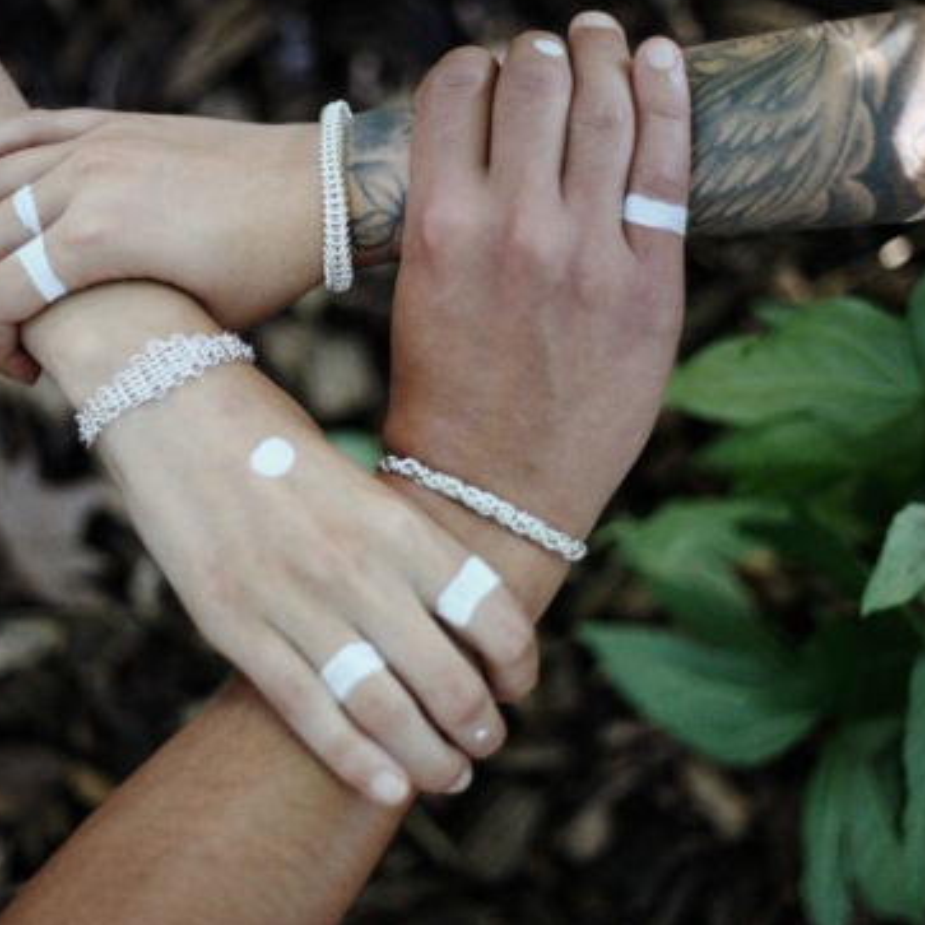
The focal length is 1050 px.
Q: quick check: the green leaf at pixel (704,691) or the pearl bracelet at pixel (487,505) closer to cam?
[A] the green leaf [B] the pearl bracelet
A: [B]
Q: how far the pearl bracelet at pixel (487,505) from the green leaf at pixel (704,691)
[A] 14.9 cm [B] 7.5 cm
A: [A]
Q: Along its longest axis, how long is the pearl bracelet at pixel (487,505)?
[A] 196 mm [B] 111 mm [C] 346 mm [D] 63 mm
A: [D]
